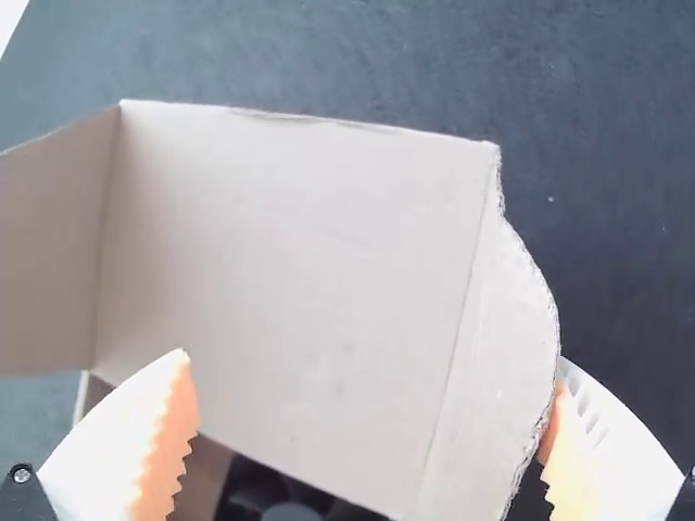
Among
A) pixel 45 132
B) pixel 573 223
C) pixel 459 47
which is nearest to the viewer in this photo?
pixel 573 223

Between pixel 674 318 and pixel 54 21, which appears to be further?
pixel 54 21

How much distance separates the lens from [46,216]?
0.207 metres

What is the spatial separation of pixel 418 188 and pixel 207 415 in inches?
4.60

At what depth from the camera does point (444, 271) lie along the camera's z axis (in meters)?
0.174

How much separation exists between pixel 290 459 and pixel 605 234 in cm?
17.8

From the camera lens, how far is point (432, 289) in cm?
17.6

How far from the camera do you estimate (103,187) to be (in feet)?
0.758

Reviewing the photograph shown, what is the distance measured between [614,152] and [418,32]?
0.440 feet

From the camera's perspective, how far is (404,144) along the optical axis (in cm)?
17.6

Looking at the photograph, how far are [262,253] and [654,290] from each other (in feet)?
0.595

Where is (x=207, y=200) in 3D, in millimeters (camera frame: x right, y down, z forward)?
(-54, -27, 211)

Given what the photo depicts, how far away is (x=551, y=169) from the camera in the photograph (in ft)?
0.925

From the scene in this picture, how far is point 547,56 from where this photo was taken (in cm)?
29.2

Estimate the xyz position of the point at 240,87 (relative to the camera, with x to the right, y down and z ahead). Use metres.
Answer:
(-0.074, -0.120, 0.363)

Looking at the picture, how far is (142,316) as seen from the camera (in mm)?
229

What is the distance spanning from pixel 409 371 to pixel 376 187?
57 mm

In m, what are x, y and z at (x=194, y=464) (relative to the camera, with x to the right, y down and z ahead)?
(-0.093, 0.110, 0.320)

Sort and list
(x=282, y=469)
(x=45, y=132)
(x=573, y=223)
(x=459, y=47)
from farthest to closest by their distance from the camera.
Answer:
(x=45, y=132) > (x=459, y=47) > (x=573, y=223) > (x=282, y=469)

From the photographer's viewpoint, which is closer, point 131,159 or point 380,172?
point 380,172

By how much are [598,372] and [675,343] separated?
0.042m

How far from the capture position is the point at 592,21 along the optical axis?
285 millimetres

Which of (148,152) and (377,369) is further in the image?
(148,152)
